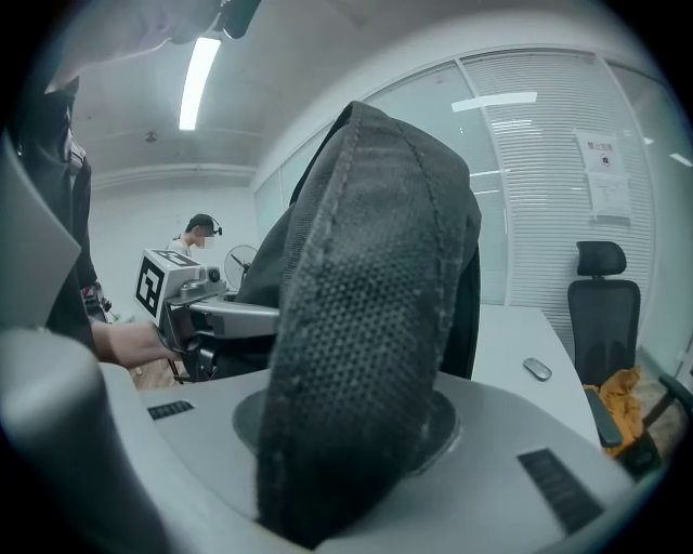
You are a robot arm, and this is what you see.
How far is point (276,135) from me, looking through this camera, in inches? Around 68.8 inches.
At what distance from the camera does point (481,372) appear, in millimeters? I'd estimate 434 millimeters.
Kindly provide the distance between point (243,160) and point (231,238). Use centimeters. roughly 138.8 centimeters
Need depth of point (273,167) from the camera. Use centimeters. 190.1 centimeters or so.
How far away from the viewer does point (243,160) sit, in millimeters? That's 2191 millimeters.
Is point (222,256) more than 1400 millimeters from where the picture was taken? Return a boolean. True
